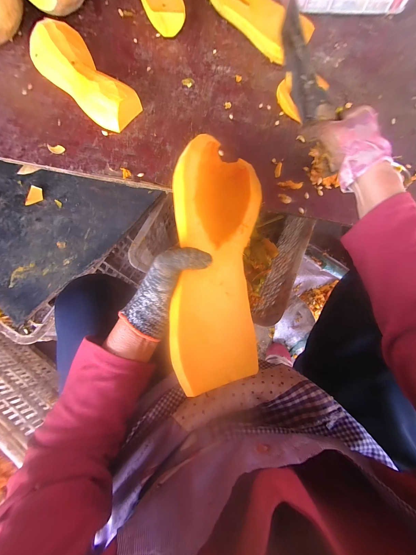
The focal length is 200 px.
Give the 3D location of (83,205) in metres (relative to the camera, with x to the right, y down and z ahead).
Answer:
(-0.277, -0.161, 0.455)

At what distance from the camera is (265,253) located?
690 millimetres

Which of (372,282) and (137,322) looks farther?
(372,282)

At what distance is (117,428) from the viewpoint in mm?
234

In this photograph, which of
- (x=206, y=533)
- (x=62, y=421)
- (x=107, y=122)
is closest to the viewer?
(x=206, y=533)

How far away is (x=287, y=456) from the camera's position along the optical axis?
0.175m

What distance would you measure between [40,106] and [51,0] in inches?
9.15

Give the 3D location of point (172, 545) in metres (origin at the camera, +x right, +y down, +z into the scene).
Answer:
(-0.026, 0.195, 0.148)

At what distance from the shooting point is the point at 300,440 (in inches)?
7.41

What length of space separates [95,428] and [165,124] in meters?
0.544

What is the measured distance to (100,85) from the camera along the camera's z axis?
411mm

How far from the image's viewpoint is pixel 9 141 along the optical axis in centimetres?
42.8

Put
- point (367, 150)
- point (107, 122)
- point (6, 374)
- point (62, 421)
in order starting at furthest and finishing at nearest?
point (6, 374), point (107, 122), point (367, 150), point (62, 421)

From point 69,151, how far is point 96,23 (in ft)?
1.317

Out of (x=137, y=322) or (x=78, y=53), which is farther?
(x=78, y=53)

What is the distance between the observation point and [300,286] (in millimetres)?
733

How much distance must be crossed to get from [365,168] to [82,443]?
17.56 inches

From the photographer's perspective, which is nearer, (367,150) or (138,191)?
(367,150)

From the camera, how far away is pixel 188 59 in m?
0.500

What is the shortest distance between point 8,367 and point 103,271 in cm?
36.4

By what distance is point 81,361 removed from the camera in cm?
24.3

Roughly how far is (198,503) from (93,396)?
140mm

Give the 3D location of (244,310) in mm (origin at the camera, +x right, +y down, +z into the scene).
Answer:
(45, 41, 251)
